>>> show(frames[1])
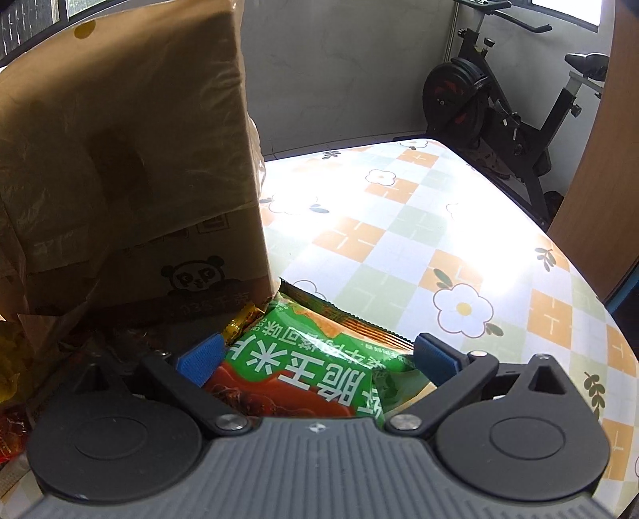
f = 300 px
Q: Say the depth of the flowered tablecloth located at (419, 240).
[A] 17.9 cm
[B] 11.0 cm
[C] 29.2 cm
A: [C] 29.2 cm
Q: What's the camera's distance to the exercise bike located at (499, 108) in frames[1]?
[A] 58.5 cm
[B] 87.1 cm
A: [B] 87.1 cm
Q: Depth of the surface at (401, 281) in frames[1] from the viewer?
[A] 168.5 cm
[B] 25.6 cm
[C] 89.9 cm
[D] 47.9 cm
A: [B] 25.6 cm
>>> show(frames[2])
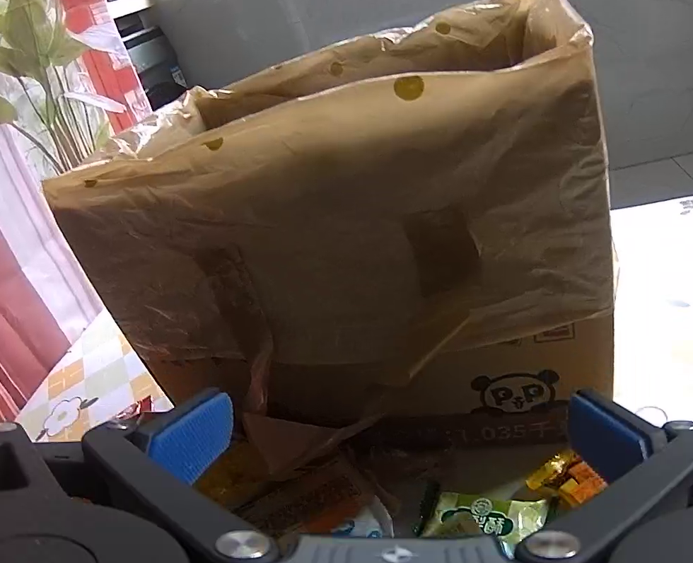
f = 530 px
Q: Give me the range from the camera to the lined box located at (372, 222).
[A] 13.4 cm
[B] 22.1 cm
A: [B] 22.1 cm
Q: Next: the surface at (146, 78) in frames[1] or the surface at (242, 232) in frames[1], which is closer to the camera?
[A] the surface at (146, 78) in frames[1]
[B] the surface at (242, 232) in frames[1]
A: [A] the surface at (146, 78) in frames[1]
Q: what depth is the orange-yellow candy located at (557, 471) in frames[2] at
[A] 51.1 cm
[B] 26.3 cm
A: [B] 26.3 cm
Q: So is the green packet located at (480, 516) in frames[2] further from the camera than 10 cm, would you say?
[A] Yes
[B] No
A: [A] Yes
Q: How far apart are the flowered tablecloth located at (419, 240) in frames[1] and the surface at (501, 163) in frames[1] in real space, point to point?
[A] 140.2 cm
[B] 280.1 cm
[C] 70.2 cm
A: [A] 140.2 cm
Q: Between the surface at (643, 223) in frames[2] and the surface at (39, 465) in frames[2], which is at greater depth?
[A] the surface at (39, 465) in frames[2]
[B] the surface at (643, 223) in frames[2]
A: [B] the surface at (643, 223) in frames[2]
